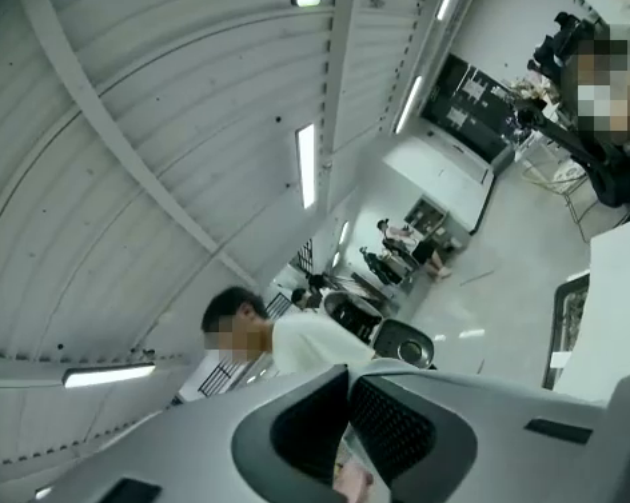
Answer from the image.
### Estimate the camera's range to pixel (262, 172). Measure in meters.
around 2.293 meters

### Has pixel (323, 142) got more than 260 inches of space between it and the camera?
no

